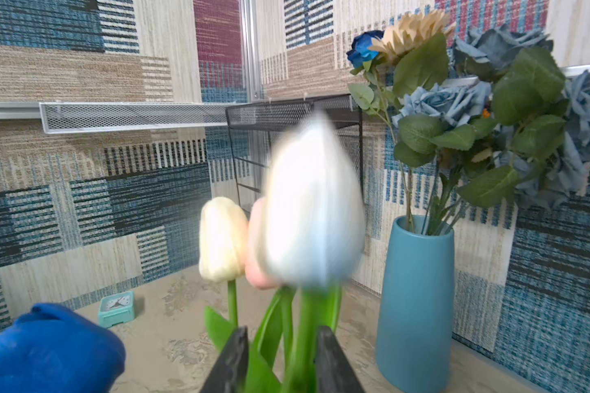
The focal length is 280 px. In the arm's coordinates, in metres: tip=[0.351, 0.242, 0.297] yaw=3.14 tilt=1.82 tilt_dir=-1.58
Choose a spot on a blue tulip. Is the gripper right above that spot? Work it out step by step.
Blue tulip: pixel (56, 365)
Going straight down, the gripper lands at: (279, 363)
Offset right in the picture ≈ -0.079 m
Offset up in the picture ≈ 0.003 m
Picture right, in the arm's axes = (cos(yaw), sin(yaw)) = (cos(3.14), sin(3.14)) = (-1.000, 0.002)
Picture up, in the arm's axes = (-sin(yaw), cos(yaw)) = (-0.002, -1.000)
Move = offset right × picture right + offset up × picture up = -0.079 × (-1.000, 0.002) + 0.003 × (-0.002, -1.000) = (0.079, -0.003) m
Target = tip + move = (0.351, 0.242) + (0.079, -0.003) = (0.430, 0.239) m
Distance to move = √(0.079² + (-0.003)²) = 0.079 m
Lined up (within 0.02 m)? 0.079 ≥ 0.02, so no
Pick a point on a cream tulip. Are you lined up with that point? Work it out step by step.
Cream tulip: pixel (222, 238)
Going straight down, the gripper lands at: (279, 363)
Offset right in the picture ≈ -0.027 m
Offset up in the picture ≈ 0.051 m
Picture right, in the arm's axes = (cos(yaw), sin(yaw)) = (cos(3.14), sin(3.14)) = (-1.000, 0.002)
Picture up, in the arm's axes = (-sin(yaw), cos(yaw)) = (-0.002, -1.000)
Move = offset right × picture right + offset up × picture up = -0.027 × (-1.000, 0.002) + 0.051 × (-0.002, -1.000) = (0.027, -0.051) m
Target = tip + move = (0.351, 0.242) + (0.027, -0.051) = (0.378, 0.191) m
Distance to move = √(0.027² + (-0.051)²) = 0.058 m
Lined up (within 0.02 m)? 0.058 ≥ 0.02, so no
